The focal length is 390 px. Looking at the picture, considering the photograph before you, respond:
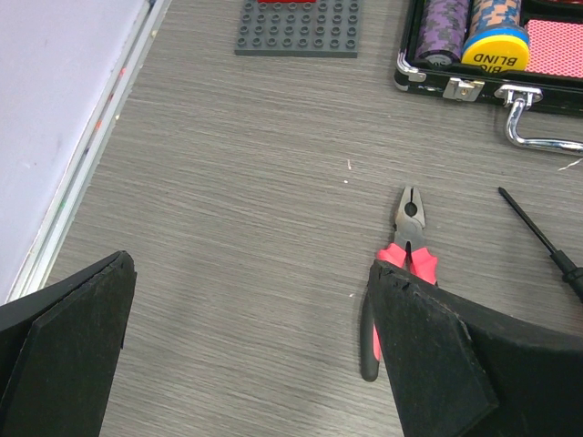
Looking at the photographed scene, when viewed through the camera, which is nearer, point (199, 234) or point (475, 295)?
point (475, 295)

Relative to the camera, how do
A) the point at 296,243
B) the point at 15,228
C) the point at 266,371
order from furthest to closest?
the point at 15,228
the point at 296,243
the point at 266,371

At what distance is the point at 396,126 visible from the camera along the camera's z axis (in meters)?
0.376

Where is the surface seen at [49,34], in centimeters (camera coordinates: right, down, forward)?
(-23.8, -18.2, 36.6)

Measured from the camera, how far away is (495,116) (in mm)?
373

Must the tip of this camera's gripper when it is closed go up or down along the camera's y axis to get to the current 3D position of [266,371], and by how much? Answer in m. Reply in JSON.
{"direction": "down", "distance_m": 0.103}

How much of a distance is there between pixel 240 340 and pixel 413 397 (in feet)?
0.754

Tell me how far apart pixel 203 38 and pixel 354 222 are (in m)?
0.265

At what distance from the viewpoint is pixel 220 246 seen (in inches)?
13.65

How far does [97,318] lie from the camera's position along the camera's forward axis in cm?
11.0

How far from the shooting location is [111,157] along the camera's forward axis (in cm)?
38.4

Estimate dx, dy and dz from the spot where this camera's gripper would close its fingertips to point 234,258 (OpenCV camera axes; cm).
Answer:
(-3.5, 1.6, 19.4)

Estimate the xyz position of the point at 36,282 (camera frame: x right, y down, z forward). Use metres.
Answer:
(-0.247, 0.062, 0.359)

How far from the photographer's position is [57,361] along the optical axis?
8.8cm

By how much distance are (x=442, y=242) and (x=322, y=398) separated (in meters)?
0.159

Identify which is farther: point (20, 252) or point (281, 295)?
point (20, 252)

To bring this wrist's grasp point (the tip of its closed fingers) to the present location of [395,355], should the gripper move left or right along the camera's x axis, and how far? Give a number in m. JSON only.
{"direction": "right", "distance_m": 0.047}

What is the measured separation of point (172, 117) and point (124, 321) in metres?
0.304

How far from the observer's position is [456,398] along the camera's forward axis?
86mm

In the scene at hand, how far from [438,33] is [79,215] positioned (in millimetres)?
369

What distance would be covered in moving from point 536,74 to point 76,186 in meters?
0.431

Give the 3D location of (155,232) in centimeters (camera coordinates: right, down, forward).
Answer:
(-12.6, 1.3, 35.5)

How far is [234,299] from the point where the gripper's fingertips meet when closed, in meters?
0.192

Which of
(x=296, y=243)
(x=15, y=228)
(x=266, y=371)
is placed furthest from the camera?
(x=15, y=228)

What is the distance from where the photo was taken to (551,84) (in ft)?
1.118

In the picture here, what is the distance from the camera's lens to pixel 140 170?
37.7 centimetres
